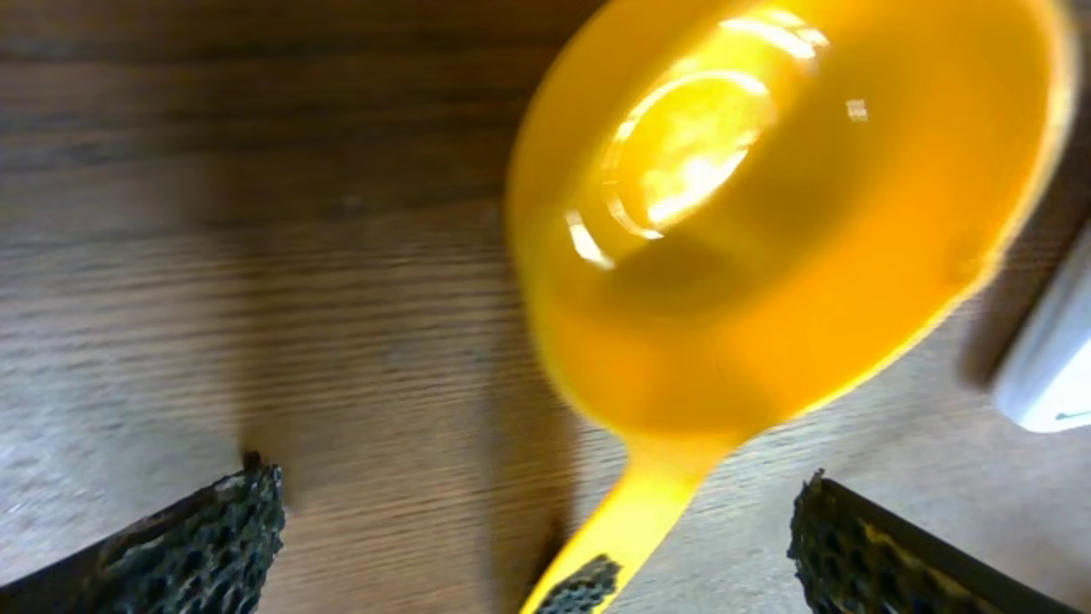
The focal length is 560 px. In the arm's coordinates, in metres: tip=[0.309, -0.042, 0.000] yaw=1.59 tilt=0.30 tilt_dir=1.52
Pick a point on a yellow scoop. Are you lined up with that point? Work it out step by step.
Yellow scoop: at (786, 152)
Going straight down, the gripper lands at: (517, 443)
Offset right in the image ≈ 0.042 m
Offset up in the image ≈ 0.056 m
Image right, in the arm's axes = (cos(yaw), sin(yaw)) = (cos(1.59), sin(1.59)) = (-0.019, 1.000)
Image up, in the arm's axes = (-sin(yaw), cos(yaw)) = (-1.000, -0.019)
Move = offset right × image right + offset up × image up = 0.042 × (-0.019, 1.000) + 0.056 × (-1.000, -0.019) = (-0.057, 0.041) m
Goal = tip + move = (0.309, -0.042) + (-0.057, 0.041) = (0.252, -0.001) m
Distance to move = √((-0.057)² + 0.041²) = 0.070 m
Lined up (within 0.02 m)? 0.070 ≥ 0.02, so no
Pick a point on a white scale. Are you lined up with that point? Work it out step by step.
White scale: at (1044, 381)
Going straight down, the gripper lands at: (517, 443)
Offset right in the image ≈ 0.126 m
Offset up in the image ≈ -0.001 m
Image right, in the arm's axes = (cos(yaw), sin(yaw)) = (cos(1.59), sin(1.59)) = (-0.019, 1.000)
Image up, in the arm's axes = (-sin(yaw), cos(yaw)) = (-1.000, -0.019)
Move = offset right × image right + offset up × image up = 0.126 × (-0.019, 1.000) + (-0.001) × (-1.000, -0.019) = (-0.001, 0.126) m
Goal = tip + move = (0.309, -0.042) + (-0.001, 0.126) = (0.308, 0.084) m
Distance to move = √((-0.001)² + 0.126²) = 0.126 m
Lined up (within 0.02 m)? 0.126 ≥ 0.02, so no
